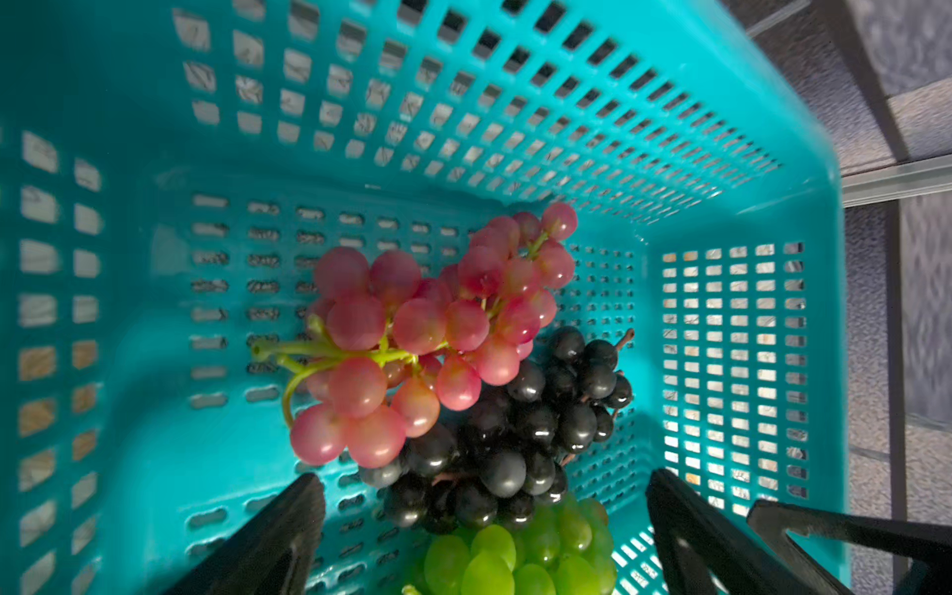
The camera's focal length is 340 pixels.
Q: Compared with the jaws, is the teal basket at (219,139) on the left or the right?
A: left
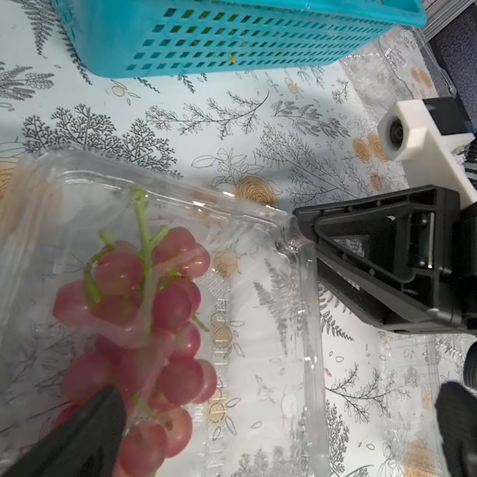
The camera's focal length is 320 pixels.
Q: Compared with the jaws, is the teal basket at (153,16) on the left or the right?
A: left
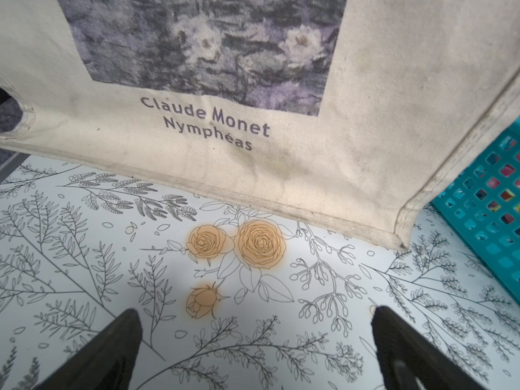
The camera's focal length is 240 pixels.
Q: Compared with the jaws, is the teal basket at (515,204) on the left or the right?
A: right
